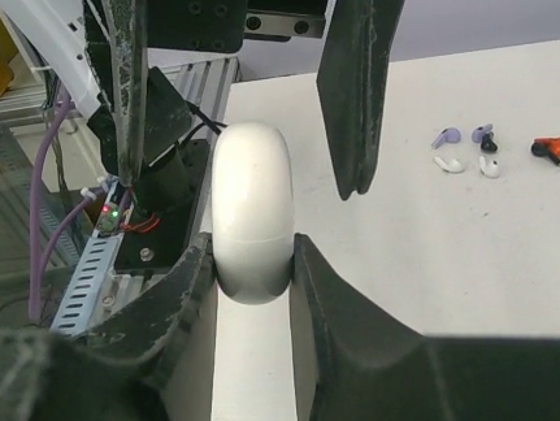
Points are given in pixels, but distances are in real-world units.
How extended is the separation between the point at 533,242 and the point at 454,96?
0.227 m

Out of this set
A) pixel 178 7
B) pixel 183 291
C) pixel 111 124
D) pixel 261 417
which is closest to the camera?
pixel 183 291

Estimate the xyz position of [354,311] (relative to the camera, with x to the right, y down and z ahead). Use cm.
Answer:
(1.3, 1.8, 9.1)

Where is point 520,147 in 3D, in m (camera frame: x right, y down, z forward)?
(0.242, -0.064, 0.515)

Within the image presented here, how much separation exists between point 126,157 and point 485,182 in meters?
0.426

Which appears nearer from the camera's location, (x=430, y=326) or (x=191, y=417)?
(x=191, y=417)

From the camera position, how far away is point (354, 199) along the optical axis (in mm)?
503

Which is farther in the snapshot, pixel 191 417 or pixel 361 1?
pixel 361 1

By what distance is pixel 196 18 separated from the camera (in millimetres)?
185

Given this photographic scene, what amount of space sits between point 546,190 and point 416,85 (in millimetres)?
219

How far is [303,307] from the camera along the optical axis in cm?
10.8

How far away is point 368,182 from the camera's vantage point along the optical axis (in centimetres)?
15.1

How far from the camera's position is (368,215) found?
486mm

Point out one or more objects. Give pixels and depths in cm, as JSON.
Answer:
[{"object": "white case", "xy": [252, 213], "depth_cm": 12.1}, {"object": "earbuds", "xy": [448, 164], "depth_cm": 51.3}]

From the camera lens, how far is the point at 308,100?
0.642m

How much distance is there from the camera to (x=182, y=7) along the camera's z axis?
0.180 metres

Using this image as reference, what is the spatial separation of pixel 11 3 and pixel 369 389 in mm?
467

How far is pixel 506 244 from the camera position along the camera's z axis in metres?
0.435
